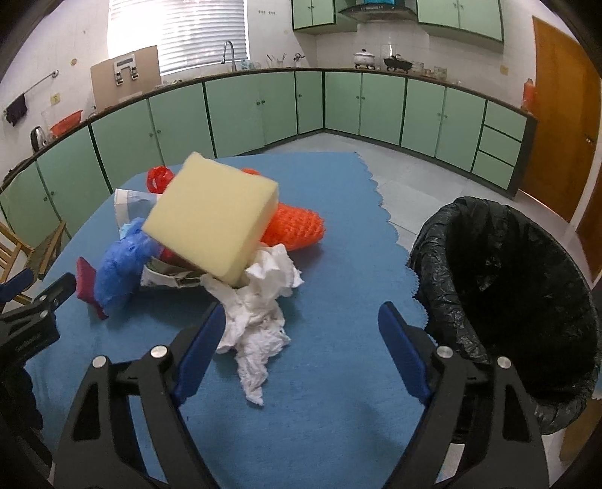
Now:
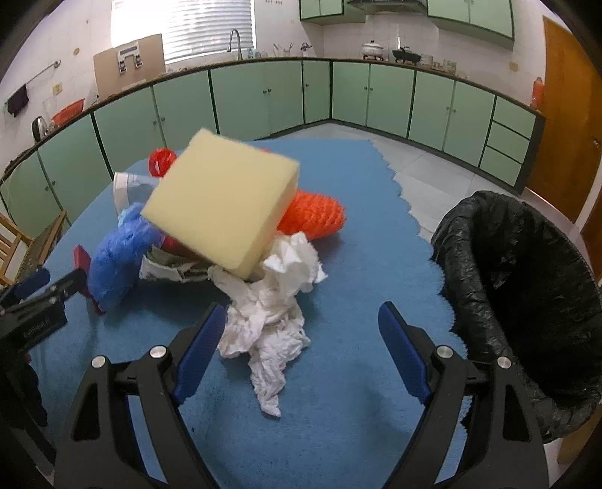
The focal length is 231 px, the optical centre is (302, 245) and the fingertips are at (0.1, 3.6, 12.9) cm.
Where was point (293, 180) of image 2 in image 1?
[273, 199]
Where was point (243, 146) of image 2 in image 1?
[230, 168]
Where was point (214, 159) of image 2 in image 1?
[206, 181]
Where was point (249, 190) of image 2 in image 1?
[235, 208]
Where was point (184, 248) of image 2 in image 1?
[180, 259]
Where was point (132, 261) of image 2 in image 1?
[134, 270]
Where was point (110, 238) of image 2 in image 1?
[113, 250]
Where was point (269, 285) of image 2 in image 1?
[253, 290]
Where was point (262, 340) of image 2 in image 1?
[246, 338]
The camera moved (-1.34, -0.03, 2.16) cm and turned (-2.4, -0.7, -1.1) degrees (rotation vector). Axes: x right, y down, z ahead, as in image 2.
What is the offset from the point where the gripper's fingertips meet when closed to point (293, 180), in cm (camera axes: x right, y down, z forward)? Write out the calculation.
In image 1: (273, 199)
Lens distortion: small
Corrected for the turn = (273, 199) rotated by (2.4, 0.7, 1.1) degrees = (277, 188)
Parallax in x = 277 - 293 = -16 px
Pixels from centre = 277 - 302 = -25 px
Depth = (focal length * move right - pixels from centre * move ahead) / parallax = (231 * (-1.34) - (-25) * 2.16) / (-16) = (-309.54 - (-54)) / (-16) = -255.54 / (-16) = 16.0 cm
Right of the camera = (x - centre x) * depth / focal length = (293 - 302) * 16.0 / 231 = -0.6 cm
Down from the camera = (y - centre y) * depth / focal length = (180 - 245) * 16.0 / 231 = -4.5 cm
From the fingertips = (right, down, depth) - fingertips = (-0.6, -4.5, 16.0) - (0.1, 3.6, 12.9) = (-0.7, -8.1, 3.1) cm
Would closing now pinch that exact spot? no
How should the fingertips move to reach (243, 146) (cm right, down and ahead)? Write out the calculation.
In image 1: (230, 168)
Lens distortion: too large to triangulate
Depth by eye ≈ 15.1 cm
Right of the camera ≈ -4.2 cm
Down from the camera ≈ -7.2 cm
From the fingertips = (right, down, depth) - fingertips = (-4.2, -7.2, 15.1) - (0.1, 3.6, 12.9) = (-4.3, -10.8, 2.2) cm
Would closing now pinch that exact spot? no
